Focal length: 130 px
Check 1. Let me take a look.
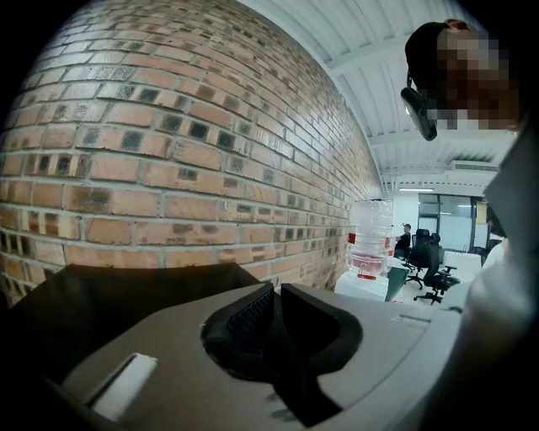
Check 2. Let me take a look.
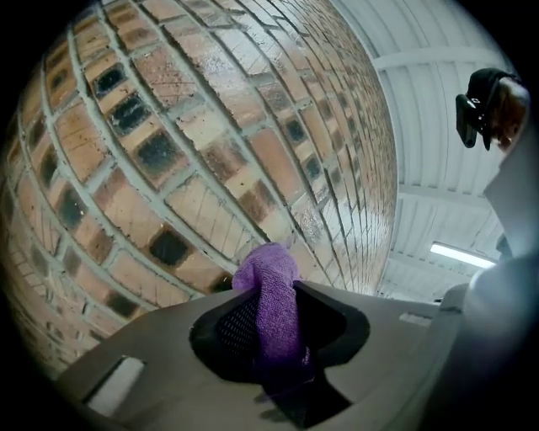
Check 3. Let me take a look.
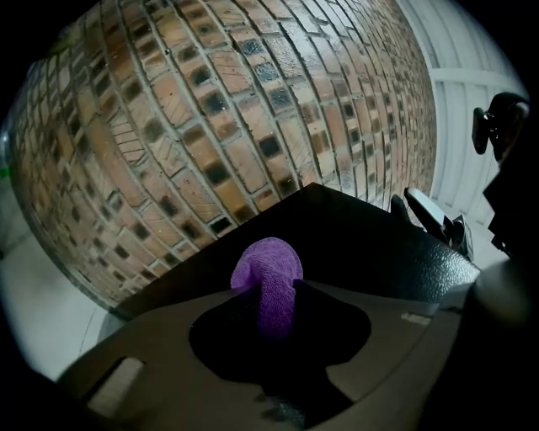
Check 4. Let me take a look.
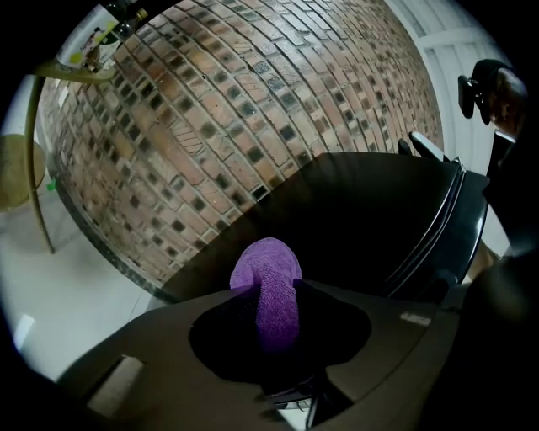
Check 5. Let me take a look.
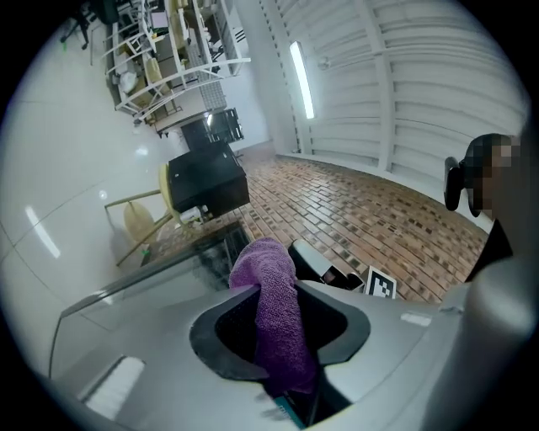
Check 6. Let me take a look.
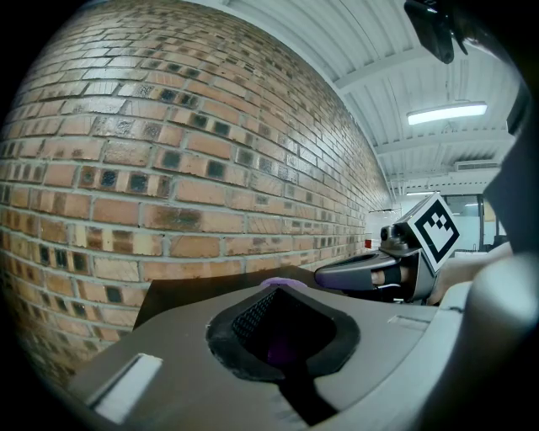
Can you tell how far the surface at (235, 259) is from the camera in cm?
31.4cm
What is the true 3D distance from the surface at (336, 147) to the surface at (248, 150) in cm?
63.7cm
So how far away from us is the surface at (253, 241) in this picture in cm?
34.6cm
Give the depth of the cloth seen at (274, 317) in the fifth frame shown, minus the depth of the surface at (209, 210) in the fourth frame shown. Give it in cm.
-32.0cm
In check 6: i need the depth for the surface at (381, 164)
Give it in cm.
252.5cm
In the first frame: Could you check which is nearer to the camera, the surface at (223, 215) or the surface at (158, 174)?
the surface at (158, 174)
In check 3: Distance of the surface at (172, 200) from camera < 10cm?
no
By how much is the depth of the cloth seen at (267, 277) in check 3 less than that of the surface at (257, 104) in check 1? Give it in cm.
23.9cm
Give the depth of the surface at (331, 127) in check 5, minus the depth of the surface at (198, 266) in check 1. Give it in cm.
149.5cm
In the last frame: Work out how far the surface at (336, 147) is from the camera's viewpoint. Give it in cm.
69.5cm
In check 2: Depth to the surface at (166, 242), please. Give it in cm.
11.8cm
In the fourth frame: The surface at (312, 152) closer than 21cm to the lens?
no
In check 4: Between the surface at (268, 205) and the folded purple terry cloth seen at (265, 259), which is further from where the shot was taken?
the surface at (268, 205)
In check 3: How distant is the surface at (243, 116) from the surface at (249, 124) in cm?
1.9cm
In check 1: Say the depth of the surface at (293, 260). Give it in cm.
49.4cm
